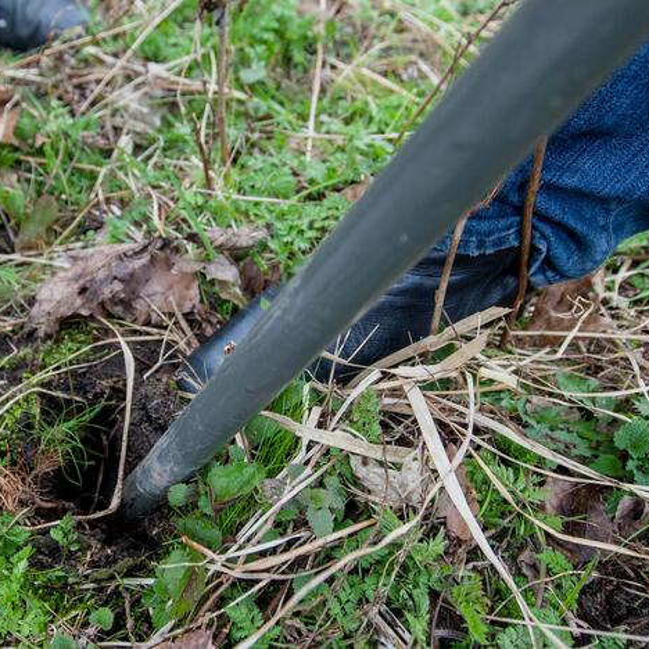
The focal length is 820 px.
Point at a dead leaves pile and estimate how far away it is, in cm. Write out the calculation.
Pixel: (135, 282)
Endpoints: (29, 309), (262, 237)
Size in pixels = √((262 - 29)² + (309 - 237)²) = 244 px
Actual size ≈ 16.5 cm
Distance from the camera = focal length · actual size / size in pixels = 820 · 16.5 / 244 = 55.5 cm
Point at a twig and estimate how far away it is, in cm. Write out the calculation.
Pixel: (527, 229)
Endpoints: (505, 343), (544, 137)
Size in pixels = √((544 - 505)² + (343 - 137)²) = 210 px
Actual size ≈ 11.8 cm
Distance from the camera = focal length · actual size / size in pixels = 820 · 11.8 / 210 = 46.1 cm
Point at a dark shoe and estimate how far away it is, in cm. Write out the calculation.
Pixel: (380, 316)
Endpoints: (178, 377), (516, 275)
Size in pixels = √((516 - 178)² + (377 - 275)²) = 353 px
Actual size ≈ 22.1 cm
Distance from the camera = focal length · actual size / size in pixels = 820 · 22.1 / 353 = 51.3 cm
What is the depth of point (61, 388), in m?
0.522
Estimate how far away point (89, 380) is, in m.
0.525
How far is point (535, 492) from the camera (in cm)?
46.9
